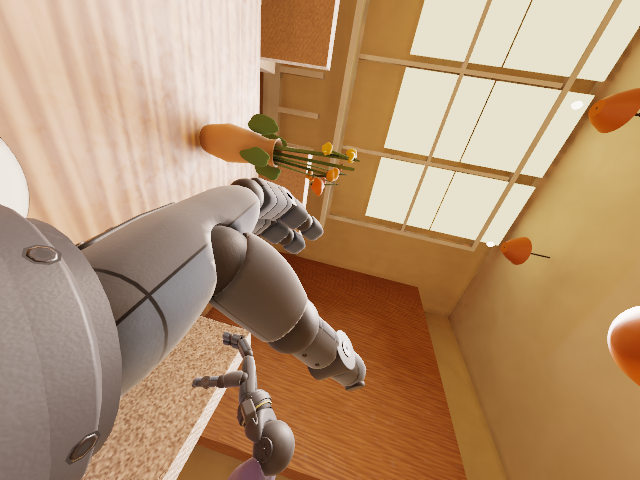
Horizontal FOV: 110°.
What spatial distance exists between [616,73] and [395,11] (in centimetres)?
185.9

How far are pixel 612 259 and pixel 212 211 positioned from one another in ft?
8.192

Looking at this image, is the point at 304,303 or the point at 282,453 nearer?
the point at 304,303

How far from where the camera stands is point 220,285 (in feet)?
0.224

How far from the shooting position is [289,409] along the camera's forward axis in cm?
172.2

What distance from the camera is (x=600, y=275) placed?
157.6 centimetres

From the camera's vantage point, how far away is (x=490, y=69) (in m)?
2.064

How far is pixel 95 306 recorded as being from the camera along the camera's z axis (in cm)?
3.9

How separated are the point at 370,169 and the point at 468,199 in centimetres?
112.5

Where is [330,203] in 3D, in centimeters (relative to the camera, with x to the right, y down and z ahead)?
(13.2, -45.9, 283.0)

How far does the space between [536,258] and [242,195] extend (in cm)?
291.5

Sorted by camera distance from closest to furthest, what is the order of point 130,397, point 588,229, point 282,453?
point 282,453
point 130,397
point 588,229

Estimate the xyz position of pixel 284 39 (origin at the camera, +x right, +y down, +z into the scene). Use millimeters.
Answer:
(-164, -925, 1038)

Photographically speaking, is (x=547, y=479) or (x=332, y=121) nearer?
(x=547, y=479)

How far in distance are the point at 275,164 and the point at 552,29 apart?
2682mm

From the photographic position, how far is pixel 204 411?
0.654 metres

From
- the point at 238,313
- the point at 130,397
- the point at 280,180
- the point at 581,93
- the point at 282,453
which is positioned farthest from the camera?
the point at 581,93

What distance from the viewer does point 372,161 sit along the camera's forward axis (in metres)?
2.639

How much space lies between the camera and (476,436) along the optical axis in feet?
6.956

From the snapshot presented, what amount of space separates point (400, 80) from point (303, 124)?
1090 mm

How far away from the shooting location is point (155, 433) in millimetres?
590

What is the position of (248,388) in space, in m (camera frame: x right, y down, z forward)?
(-0.138, 0.287, 0.435)

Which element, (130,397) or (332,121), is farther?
(332,121)
